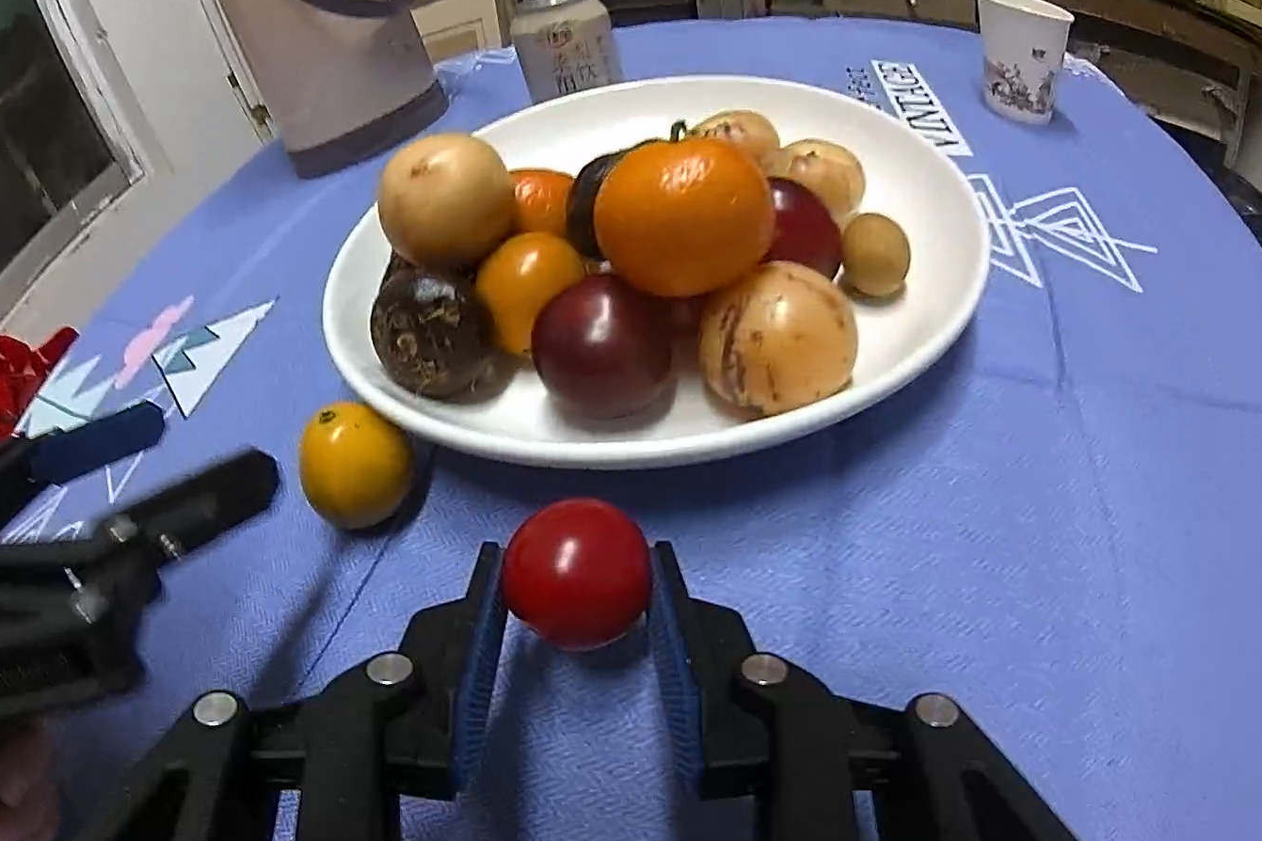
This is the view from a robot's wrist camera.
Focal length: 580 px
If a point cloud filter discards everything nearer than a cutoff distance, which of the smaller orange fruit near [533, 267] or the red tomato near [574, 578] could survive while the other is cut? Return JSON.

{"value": "the smaller orange fruit"}

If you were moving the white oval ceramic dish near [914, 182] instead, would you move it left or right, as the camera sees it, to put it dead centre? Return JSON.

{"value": "left"}

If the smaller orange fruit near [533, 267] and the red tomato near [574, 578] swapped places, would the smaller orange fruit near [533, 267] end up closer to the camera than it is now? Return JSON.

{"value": "yes"}

